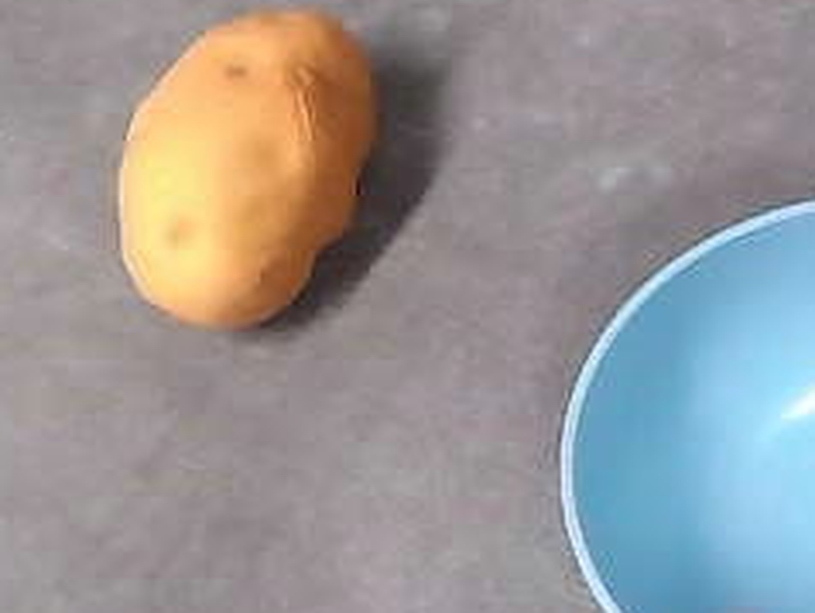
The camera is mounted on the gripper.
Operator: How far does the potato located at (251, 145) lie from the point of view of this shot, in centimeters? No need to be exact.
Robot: 41
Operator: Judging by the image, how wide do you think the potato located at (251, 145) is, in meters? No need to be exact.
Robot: 0.07
